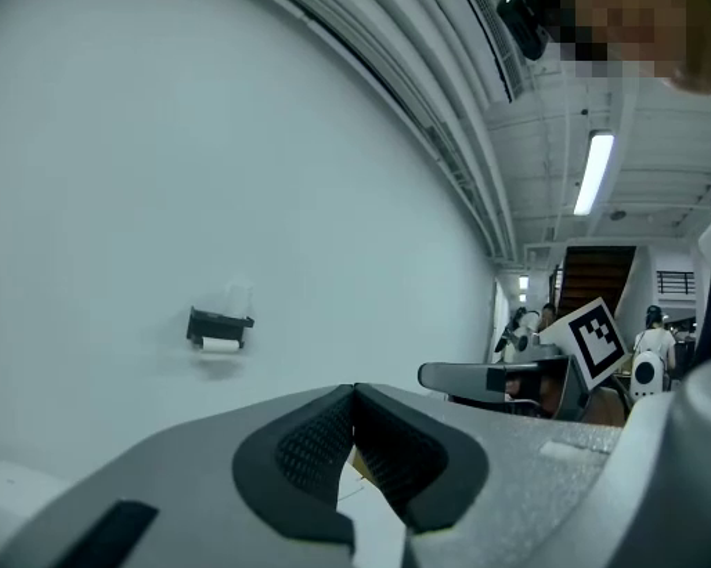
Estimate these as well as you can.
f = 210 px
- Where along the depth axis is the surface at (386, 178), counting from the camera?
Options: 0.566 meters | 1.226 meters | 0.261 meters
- 1.226 meters
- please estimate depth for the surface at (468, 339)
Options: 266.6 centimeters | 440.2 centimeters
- 266.6 centimeters
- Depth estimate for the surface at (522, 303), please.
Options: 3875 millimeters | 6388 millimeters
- 6388 millimeters
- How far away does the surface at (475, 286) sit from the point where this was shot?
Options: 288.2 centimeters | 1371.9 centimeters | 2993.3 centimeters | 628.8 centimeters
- 288.2 centimeters
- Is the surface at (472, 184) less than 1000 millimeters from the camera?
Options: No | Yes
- No
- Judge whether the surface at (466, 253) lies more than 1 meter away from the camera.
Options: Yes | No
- Yes
